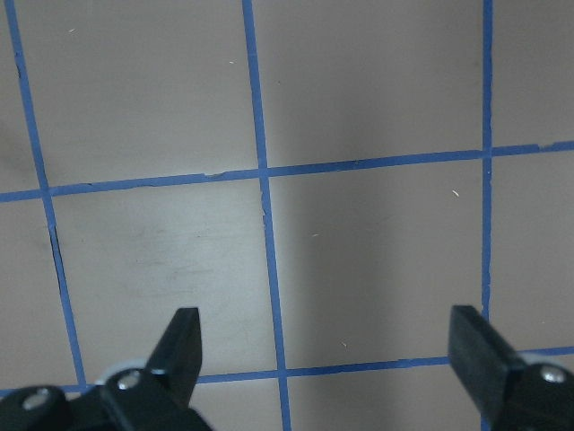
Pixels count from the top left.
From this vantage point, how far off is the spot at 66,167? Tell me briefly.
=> 451mm or so.
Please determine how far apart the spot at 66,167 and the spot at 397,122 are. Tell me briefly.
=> I'd say 357mm.
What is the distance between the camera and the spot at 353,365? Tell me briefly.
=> Its depth is about 493mm.
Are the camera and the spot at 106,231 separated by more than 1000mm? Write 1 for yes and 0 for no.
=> 0
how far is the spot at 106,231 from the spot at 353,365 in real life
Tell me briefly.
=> Somewhere around 321mm.
